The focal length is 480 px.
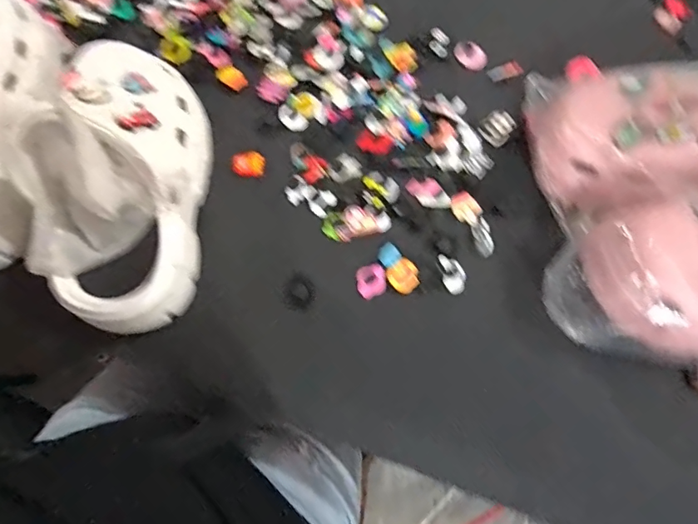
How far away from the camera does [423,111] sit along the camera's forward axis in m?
0.468

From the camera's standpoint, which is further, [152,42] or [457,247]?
[152,42]

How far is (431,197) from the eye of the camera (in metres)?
0.434

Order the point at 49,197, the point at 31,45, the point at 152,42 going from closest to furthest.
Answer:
the point at 49,197
the point at 31,45
the point at 152,42

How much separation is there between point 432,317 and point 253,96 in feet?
0.920

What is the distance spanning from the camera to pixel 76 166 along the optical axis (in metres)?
0.312

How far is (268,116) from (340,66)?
0.303ft

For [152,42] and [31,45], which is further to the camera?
[152,42]

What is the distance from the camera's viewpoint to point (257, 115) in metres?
0.477

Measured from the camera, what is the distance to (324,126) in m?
0.472

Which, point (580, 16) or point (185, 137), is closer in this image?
point (185, 137)

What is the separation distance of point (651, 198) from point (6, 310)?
1.756 ft

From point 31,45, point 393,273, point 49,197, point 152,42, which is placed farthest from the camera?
point 152,42

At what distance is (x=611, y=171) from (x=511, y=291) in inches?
5.28

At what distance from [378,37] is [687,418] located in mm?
454

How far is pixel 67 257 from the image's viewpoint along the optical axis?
0.352 m

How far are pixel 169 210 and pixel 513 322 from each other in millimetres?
310

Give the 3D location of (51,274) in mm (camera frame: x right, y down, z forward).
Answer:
(-209, 9, 348)

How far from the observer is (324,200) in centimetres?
44.0

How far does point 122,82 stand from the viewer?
39.9cm

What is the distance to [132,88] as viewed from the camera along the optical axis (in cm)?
40.1

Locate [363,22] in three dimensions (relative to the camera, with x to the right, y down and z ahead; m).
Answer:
(0.016, -0.253, 0.518)

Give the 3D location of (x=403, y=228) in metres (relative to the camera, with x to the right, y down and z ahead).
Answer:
(0.050, -0.030, 0.430)
